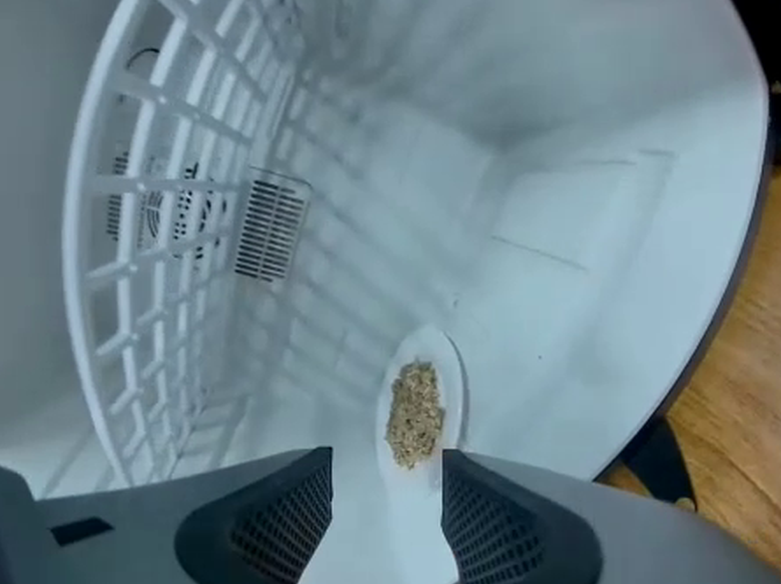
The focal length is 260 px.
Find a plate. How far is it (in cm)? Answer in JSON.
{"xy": [427, 344], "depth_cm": 24.4}
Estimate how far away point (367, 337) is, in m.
0.281
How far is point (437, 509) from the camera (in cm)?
17.3
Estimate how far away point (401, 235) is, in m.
0.238
